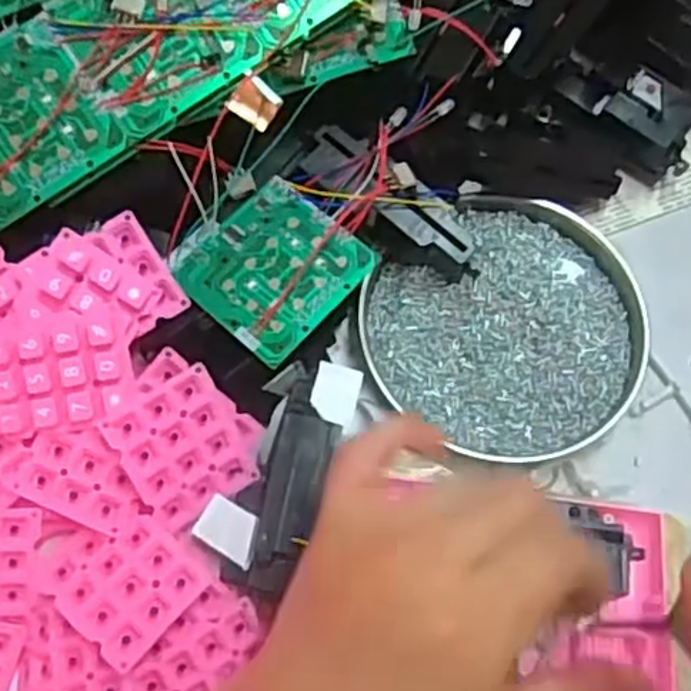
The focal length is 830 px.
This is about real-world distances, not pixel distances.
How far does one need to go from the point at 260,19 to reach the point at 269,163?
0.216 feet

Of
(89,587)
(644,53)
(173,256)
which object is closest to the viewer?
(89,587)

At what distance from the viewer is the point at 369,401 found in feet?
1.277

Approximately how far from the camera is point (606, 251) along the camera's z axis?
419 millimetres

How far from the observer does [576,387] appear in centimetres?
39.4

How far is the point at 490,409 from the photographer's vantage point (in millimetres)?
400

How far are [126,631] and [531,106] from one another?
1.051 feet

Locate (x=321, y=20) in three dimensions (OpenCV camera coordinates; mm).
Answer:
(-11, -148, 377)

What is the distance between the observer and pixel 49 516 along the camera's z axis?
35.1 cm

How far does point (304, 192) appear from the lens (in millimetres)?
396

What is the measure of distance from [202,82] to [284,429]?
0.160 m

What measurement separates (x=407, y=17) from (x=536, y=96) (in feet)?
0.297

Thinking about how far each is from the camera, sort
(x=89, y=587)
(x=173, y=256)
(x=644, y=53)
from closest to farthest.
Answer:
(x=89, y=587) → (x=173, y=256) → (x=644, y=53)

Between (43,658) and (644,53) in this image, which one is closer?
(43,658)

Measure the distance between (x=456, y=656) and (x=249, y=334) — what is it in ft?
0.598

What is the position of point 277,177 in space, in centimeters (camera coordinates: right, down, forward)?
(-3.3, -8.1, 39.8)

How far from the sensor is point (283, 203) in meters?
0.395

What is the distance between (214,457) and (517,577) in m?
0.174

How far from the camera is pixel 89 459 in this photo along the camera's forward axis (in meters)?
0.357

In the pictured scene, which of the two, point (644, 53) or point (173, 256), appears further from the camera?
point (644, 53)

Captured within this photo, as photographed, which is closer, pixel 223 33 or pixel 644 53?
pixel 223 33

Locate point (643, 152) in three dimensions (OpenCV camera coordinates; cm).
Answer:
(15.5, -10.1, 43.5)

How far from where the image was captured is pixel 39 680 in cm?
34.3
